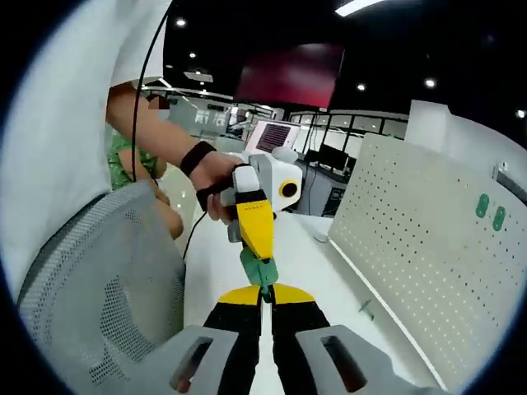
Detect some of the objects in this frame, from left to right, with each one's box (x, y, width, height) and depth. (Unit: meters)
- black computer monitor: [304, 149, 15, 15], 2.842 m
- black computer monitor: [318, 144, 30, 26], 2.763 m

